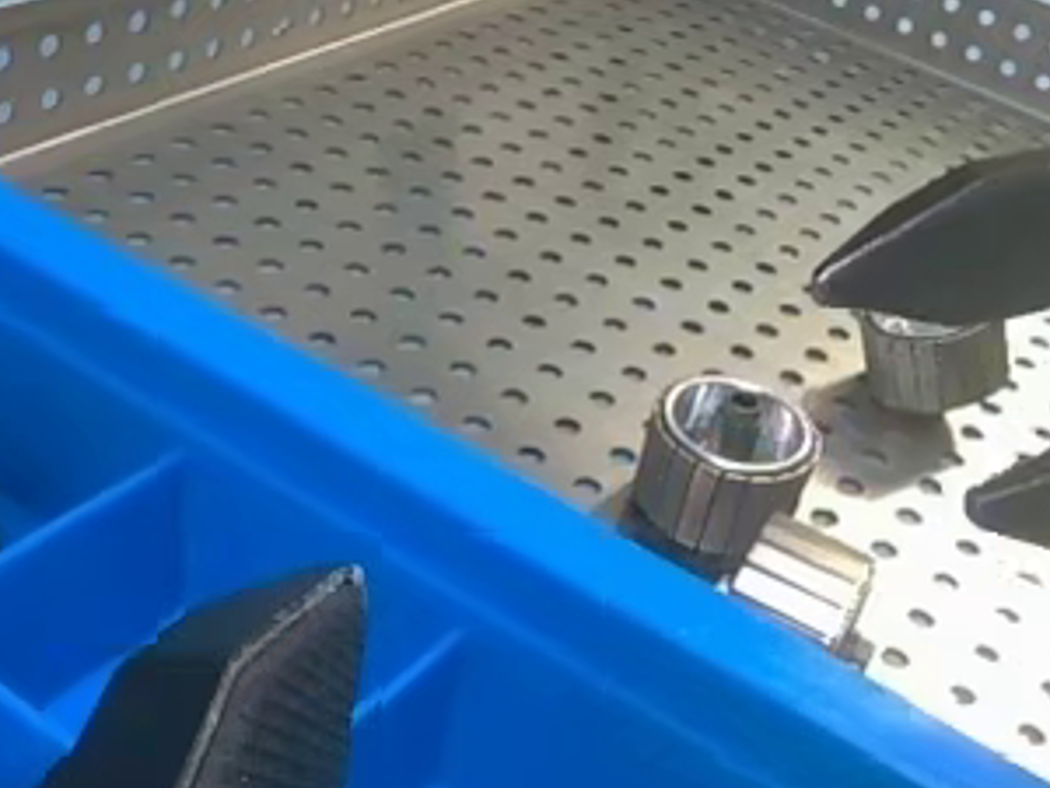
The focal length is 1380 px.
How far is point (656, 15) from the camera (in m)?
0.53
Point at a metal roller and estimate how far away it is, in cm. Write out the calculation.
Position in the image: (733, 450)
Endpoints: (647, 432), (791, 504)
Apparent size = sqrt((791 - 647)^2 + (504 - 432)^2) = 161 px
Real size: about 3.3 cm
Distance from the camera = focal length * real size / apparent size = 1380 * 3.3 / 161 = 28.3 cm
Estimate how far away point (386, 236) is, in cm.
36.7
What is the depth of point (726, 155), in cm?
44.4
